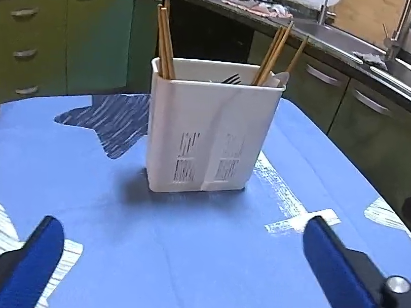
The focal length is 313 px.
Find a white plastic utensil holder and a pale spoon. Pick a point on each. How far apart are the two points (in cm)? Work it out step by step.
White plastic utensil holder: at (211, 134), depth: about 34.2 cm
Pale spoon: at (279, 79), depth: about 33.7 cm
Difference across the image: about 10.0 cm
Depth difference = 34.2 - 33.7 = 0.5 cm
Distance = sqrt(difference across the image^2 + depth difference^2) = sqrt(10.0^2 + 0.5^2) = 10.0 cm
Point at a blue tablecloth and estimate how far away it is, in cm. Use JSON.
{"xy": [185, 285], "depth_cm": 28.3}
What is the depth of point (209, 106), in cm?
31.8
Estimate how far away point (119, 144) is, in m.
0.455
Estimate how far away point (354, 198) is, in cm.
42.7
